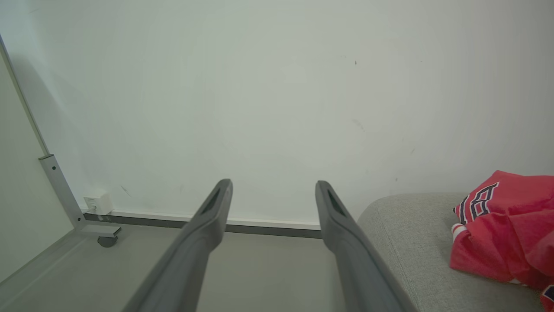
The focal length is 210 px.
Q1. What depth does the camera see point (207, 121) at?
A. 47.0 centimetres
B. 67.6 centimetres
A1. B.

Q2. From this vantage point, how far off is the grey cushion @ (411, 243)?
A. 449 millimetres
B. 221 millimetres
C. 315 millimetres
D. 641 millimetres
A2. C.

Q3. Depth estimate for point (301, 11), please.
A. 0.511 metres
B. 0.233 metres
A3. A.

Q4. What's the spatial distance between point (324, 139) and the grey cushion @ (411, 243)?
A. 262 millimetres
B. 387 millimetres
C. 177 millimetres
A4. B.

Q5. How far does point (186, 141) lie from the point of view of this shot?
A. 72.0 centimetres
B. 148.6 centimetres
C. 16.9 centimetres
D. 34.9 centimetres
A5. A.

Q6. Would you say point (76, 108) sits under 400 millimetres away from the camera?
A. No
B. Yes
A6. A.

